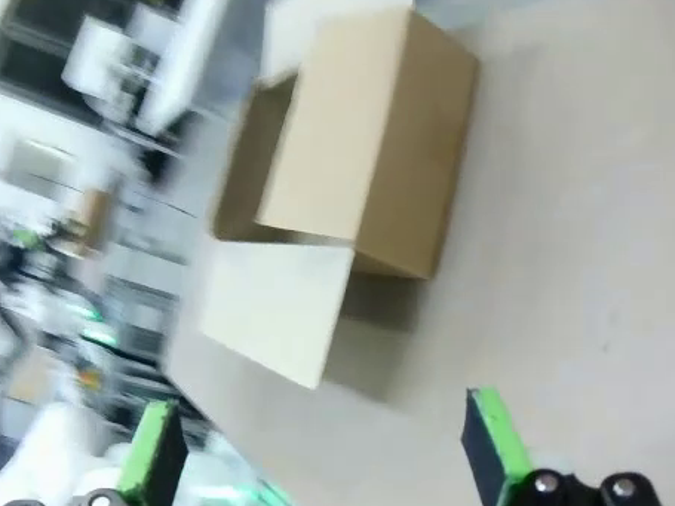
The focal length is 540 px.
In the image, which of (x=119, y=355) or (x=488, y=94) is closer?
(x=488, y=94)

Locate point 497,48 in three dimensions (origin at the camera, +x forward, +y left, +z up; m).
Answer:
(0.527, -0.173, 0.217)

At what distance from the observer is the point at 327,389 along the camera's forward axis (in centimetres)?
61.0

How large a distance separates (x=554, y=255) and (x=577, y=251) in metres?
0.023

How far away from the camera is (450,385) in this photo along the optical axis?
461 millimetres

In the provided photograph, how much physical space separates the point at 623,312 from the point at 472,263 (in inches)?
6.44

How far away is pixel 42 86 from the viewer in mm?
4853

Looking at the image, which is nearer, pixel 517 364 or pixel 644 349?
pixel 644 349

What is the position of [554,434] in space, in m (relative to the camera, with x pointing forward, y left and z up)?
(0.361, -0.163, -0.133)

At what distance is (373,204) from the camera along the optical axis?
1.546 feet

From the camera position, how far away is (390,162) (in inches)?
18.87

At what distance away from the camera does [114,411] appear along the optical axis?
2199 mm

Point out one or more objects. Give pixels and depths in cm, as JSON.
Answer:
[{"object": "box", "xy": [374, 144], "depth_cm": 47.3}]

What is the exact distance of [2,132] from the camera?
464.9 cm

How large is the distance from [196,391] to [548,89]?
2.511 feet

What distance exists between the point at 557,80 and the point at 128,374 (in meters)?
2.598

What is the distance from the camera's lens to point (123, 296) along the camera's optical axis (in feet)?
7.297

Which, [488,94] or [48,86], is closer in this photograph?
[488,94]
